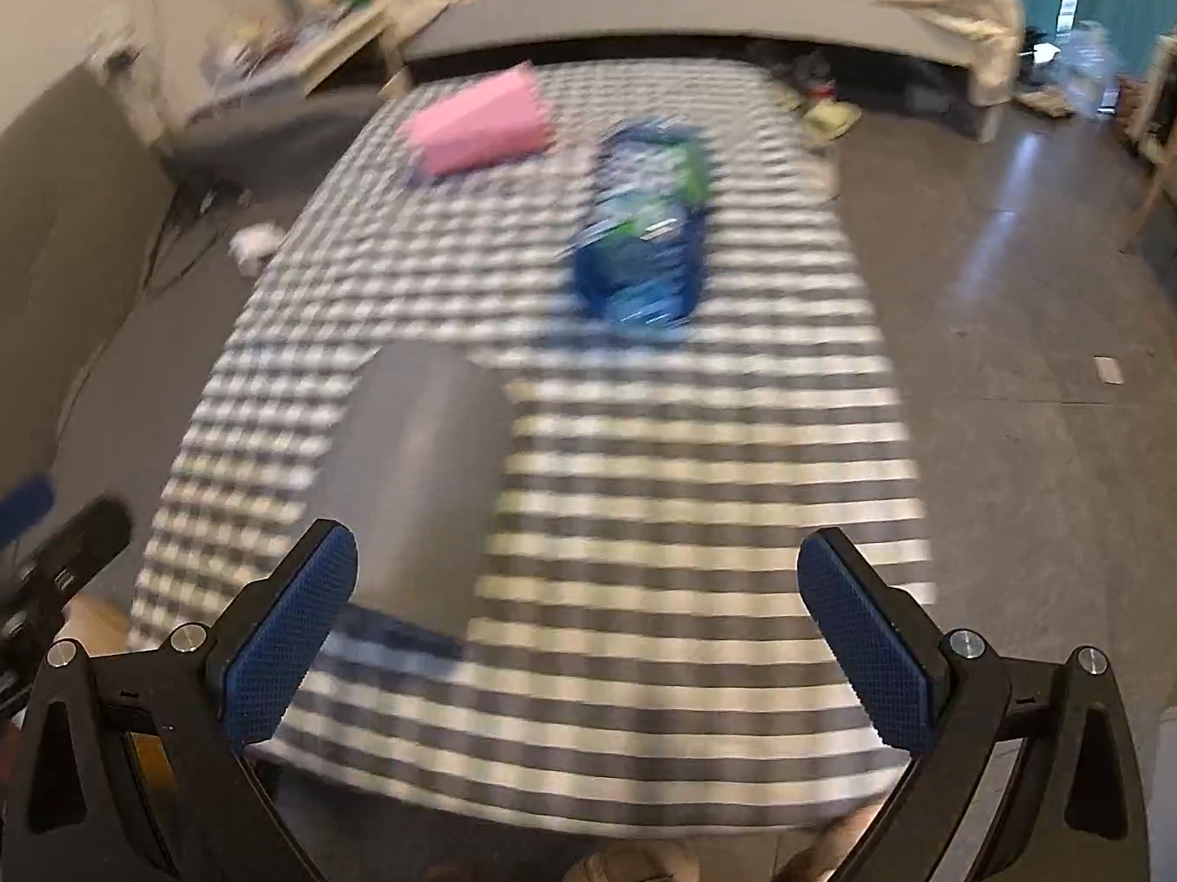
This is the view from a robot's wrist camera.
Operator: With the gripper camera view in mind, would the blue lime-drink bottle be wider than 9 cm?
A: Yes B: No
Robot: B
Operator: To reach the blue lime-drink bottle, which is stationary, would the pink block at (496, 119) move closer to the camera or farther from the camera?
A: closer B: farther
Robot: A
